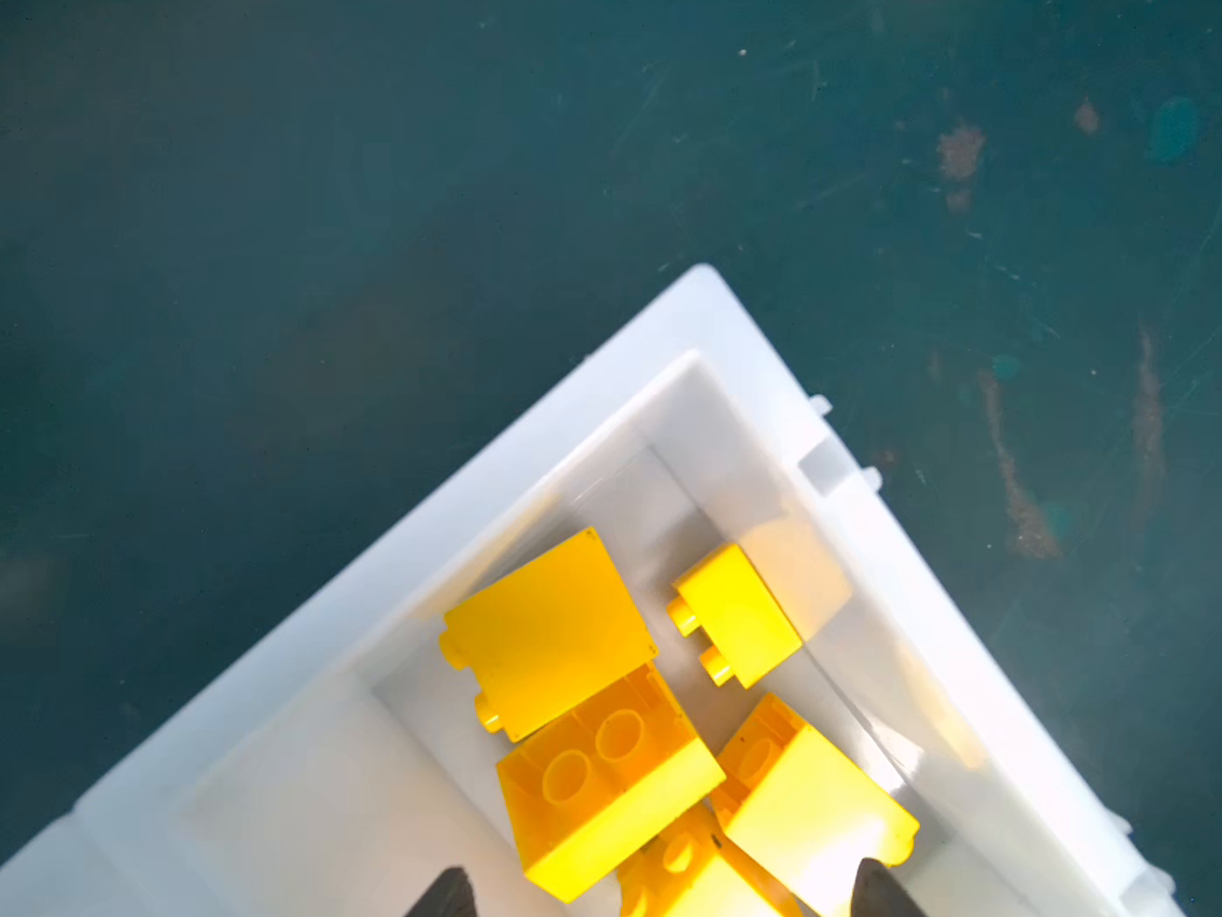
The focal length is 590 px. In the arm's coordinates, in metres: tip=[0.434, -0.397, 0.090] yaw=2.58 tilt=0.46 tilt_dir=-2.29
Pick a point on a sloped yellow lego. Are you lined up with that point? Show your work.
Sloped yellow lego: at (725, 602)
Spot straight below the gripper: (641, 761)
Error right in the picture: about 0.022 m
Error up in the picture: about 0.032 m
Picture right, in the arm's axes = (cos(yaw), sin(yaw)) = (cos(2.58), sin(2.58)) = (-0.846, 0.533)
Picture up, in the arm's axes = (-sin(yaw), cos(yaw)) = (-0.533, -0.846)
Move = error right * picture right + error up * picture up = 0.022 * (-0.846, 0.533) + 0.032 * (-0.533, -0.846) = (-0.036, -0.015) m
Target = tip + move = (0.434, -0.397) + (-0.036, -0.015) = (0.398, -0.412) m
Length of the move = sqrt((-0.036)^2 + (-0.015)^2) = 0.039 m
Lined up (within 0.02 m)? 0.039 >= 0.02, so no
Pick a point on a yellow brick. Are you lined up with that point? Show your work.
Yellow brick: at (614, 769)
Spot straight below the gripper: (641, 761)
Error right in the picture: about -0.006 m
Error up in the picture: about -0.003 m
Picture right, in the arm's axes = (cos(yaw), sin(yaw)) = (cos(2.58), sin(2.58)) = (-0.846, 0.533)
Picture up, in the arm's axes = (-sin(yaw), cos(yaw)) = (-0.533, -0.846)
Move = error right * picture right + error up * picture up = -0.006 * (-0.846, 0.533) + (-0.003) * (-0.533, -0.846) = (0.007, -0.001) m
Target = tip + move = (0.434, -0.397) + (0.007, -0.001) = (0.441, -0.398) m
Length of the move = sqrt(0.007^2 + (-0.001)^2) = 0.007 m
Lined up (within 0.02 m)? 0.007 < 0.02, so yes
